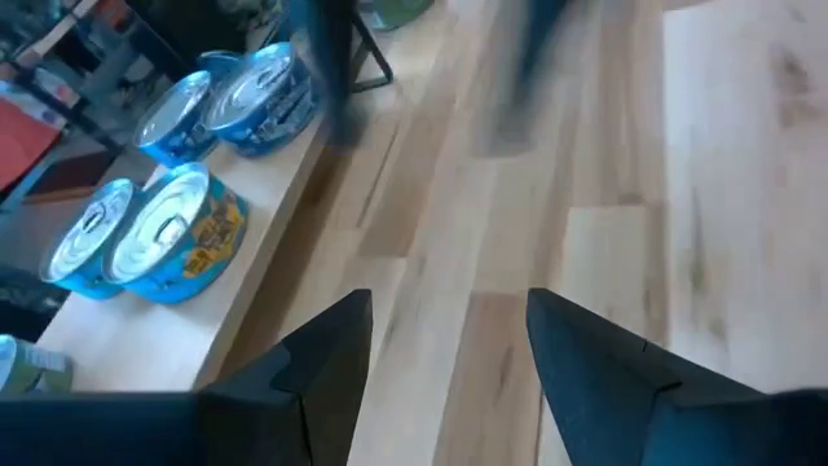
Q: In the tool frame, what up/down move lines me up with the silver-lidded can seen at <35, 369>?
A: Down: 10.1cm
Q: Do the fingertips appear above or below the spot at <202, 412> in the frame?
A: Above
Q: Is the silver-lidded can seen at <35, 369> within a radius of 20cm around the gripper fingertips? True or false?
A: False
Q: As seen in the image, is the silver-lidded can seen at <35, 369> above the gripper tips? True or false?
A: False
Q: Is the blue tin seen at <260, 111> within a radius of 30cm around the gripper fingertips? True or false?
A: True
